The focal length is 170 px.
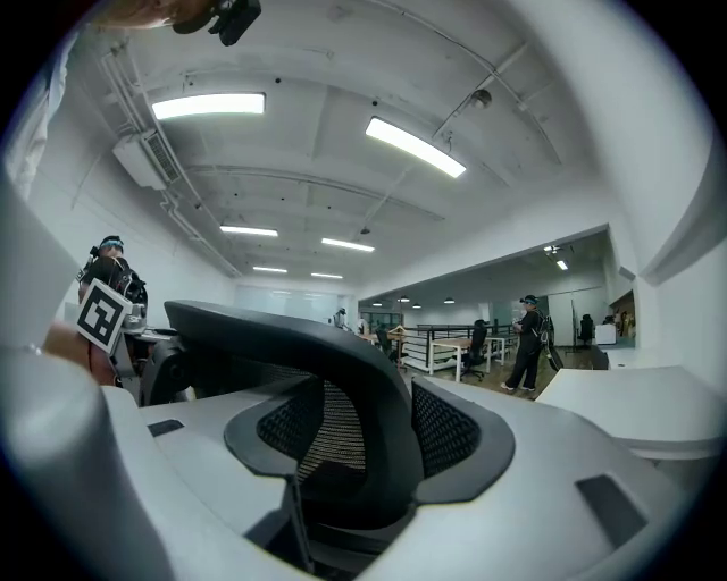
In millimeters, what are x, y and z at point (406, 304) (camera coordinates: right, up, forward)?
(1516, -454, 6230)

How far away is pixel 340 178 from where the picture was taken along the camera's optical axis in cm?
254.2

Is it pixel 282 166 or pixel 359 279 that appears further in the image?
pixel 359 279

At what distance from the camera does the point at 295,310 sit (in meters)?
5.560

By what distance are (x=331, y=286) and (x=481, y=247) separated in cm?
477.4

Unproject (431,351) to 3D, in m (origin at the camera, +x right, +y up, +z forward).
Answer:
(1.428, -1.275, 3.470)

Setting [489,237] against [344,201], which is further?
[344,201]

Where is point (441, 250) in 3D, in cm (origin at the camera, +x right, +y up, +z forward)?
(167.8, 93.4, 353.5)

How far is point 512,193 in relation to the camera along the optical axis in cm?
199.8

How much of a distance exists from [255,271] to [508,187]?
282.21 inches

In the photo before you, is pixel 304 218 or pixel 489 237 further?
pixel 304 218

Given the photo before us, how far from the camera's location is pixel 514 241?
81.38 inches

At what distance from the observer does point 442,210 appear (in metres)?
3.201

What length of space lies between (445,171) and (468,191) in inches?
53.02

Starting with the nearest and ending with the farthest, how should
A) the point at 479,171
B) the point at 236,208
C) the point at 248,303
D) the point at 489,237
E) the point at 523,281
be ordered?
the point at 479,171 < the point at 489,237 < the point at 236,208 < the point at 523,281 < the point at 248,303

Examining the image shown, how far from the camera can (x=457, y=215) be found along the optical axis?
312.1cm

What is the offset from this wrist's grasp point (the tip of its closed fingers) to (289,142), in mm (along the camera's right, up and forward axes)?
(-1035, 2115, 1675)

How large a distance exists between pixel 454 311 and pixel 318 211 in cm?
516.8

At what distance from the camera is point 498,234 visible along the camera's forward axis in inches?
91.15

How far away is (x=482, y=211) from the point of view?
2575mm

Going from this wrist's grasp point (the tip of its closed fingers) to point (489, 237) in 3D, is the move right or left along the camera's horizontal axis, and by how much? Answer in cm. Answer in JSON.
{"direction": "right", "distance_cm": 212.1}

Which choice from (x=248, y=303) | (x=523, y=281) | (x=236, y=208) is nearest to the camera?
(x=236, y=208)

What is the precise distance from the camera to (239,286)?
522.9 cm

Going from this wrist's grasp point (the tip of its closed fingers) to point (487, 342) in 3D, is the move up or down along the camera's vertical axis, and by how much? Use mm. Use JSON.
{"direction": "down", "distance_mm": 1103}

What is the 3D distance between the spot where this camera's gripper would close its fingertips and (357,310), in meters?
5.930

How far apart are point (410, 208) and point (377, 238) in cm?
176.8

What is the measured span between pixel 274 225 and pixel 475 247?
470.1 centimetres
